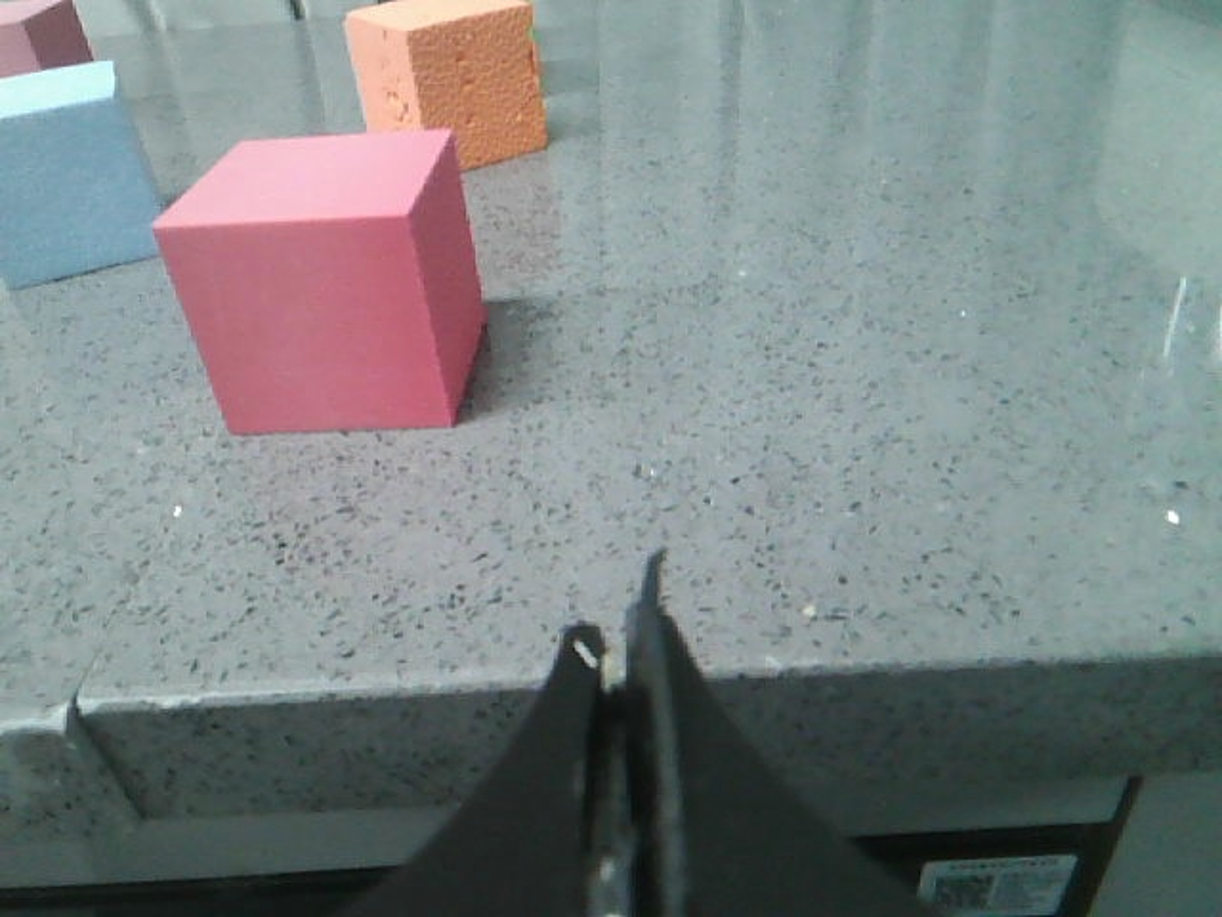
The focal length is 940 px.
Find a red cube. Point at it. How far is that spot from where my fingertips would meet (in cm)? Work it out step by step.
Where the fingertips would meet: at (629, 694), depth ≈ 11.7 cm
Red cube: at (327, 281), depth ≈ 22.7 cm
Forward = object depth − fingertip depth = 22.7 − 11.7 = 11.0 cm
Right of the fingertips ≈ -7.0 cm
Down from the fingertips ≈ -6.9 cm
Total distance = √(forward² + right² + down²) = √(11.0² + (-7.0)² + (-6.9)²) = 14.8 cm
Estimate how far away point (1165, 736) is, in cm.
18.3
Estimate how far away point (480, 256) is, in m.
0.338
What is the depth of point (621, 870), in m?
0.101
